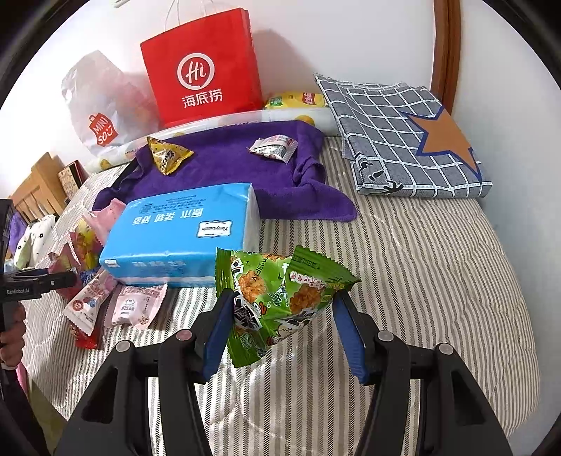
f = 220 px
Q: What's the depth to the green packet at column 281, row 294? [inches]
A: ~3.7 in
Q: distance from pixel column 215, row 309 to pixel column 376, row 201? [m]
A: ~0.233 m
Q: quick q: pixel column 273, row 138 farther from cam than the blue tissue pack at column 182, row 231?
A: yes
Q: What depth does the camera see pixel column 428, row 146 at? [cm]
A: ~28.0 cm
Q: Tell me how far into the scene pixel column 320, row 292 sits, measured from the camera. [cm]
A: ~9.5 cm
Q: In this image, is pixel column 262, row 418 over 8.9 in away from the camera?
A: no
